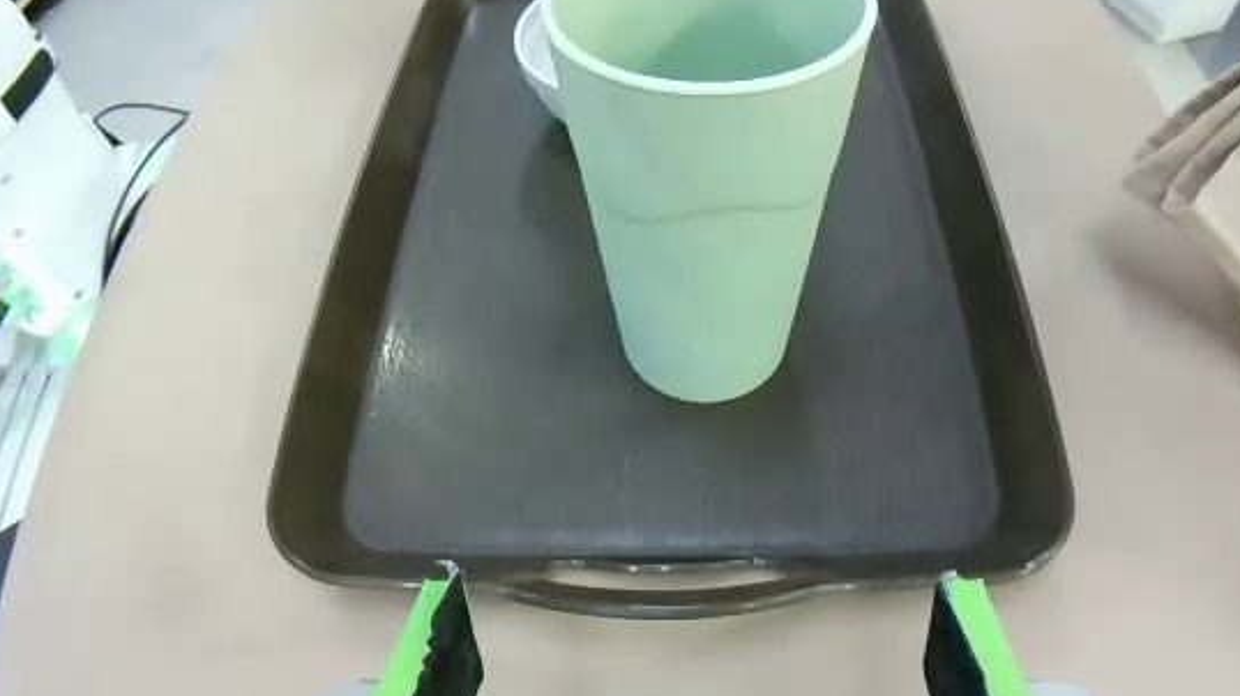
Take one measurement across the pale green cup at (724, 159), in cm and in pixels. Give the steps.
Real size ≈ 7.4 cm
Endpoints: (565, 116), (825, 187)
Size in the image = √((825 - 565)² + (187 - 116)²) = 270 px
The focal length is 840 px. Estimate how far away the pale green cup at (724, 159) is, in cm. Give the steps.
Distance = focal length · real size / size in the image = 840 · 7.4 / 270 = 23.0 cm
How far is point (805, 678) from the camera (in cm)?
26.0
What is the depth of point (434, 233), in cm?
36.6
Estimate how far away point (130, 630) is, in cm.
26.8
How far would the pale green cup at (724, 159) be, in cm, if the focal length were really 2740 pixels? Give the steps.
Distance = focal length · real size / size in the image = 2740 · 7.4 / 270 = 75.1 cm
